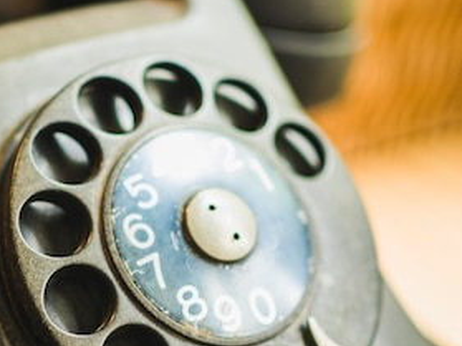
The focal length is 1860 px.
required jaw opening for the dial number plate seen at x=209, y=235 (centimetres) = 4
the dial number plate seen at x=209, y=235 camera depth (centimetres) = 34
